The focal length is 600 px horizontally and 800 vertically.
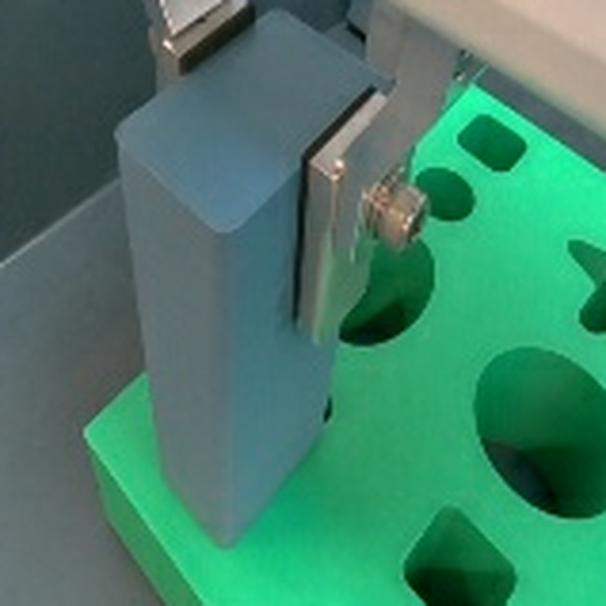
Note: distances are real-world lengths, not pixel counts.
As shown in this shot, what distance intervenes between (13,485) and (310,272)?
173mm

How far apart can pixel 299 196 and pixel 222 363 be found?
0.032 m

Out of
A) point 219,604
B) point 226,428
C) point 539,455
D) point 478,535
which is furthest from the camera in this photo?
point 539,455

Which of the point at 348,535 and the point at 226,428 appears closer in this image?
the point at 226,428

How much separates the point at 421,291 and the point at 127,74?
0.178 metres

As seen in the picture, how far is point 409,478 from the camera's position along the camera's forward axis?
19.9cm

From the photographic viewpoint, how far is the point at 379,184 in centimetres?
11.7

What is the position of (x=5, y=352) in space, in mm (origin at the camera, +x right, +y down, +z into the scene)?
(-140, 17, 265)

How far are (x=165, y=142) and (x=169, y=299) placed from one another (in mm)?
26

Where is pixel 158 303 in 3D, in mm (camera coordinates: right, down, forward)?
(-33, 0, 133)

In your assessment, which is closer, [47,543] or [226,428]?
[226,428]

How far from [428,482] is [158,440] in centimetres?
8.9

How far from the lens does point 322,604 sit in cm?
17.4

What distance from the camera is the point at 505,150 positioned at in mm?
306

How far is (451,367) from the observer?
22.4 centimetres

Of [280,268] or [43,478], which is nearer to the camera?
[280,268]

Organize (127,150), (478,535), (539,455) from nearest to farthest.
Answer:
1. (127,150)
2. (478,535)
3. (539,455)

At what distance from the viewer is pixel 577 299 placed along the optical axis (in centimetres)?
24.7

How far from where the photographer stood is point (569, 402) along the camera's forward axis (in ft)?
0.784

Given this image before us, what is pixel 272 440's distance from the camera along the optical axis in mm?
165

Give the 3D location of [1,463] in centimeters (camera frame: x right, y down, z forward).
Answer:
(-12.8, 5.1, 23.7)

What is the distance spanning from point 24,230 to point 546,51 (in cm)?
28.3

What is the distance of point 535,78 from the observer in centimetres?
7.5
